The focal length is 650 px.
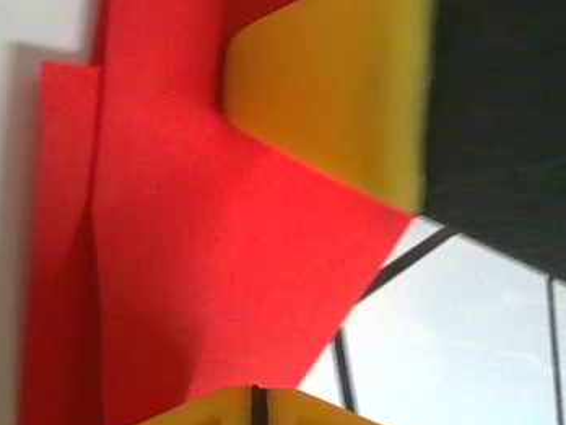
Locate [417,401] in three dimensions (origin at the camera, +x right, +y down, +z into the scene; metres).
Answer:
(0.033, 0.046, 0.161)

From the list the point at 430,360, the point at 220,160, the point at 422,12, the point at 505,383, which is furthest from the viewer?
the point at 505,383

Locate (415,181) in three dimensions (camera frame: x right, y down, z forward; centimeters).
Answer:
(1.7, -0.4, 8.4)

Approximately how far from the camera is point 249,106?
10.2 centimetres

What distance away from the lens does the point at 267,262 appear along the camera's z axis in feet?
0.39

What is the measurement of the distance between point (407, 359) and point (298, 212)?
0.05 m

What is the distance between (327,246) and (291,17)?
0.05m

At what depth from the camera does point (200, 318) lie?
109 millimetres

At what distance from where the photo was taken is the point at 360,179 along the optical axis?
87 millimetres

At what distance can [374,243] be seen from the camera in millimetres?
141

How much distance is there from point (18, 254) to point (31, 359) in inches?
0.58

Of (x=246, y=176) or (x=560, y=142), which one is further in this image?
(x=246, y=176)

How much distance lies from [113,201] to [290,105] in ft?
0.10

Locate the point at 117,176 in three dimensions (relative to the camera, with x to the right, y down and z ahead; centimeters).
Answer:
(-2.5, -0.5, 9.5)

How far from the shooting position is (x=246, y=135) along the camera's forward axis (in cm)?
11.2

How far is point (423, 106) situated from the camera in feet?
0.27

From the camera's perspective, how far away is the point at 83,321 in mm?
94

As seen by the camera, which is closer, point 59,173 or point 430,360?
point 59,173

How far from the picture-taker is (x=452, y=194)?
84 millimetres

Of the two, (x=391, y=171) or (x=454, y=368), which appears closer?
(x=391, y=171)

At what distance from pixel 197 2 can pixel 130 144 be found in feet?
0.09

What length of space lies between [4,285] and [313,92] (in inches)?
1.98

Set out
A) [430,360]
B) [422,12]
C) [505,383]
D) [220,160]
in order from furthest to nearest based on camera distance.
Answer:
1. [505,383]
2. [430,360]
3. [220,160]
4. [422,12]
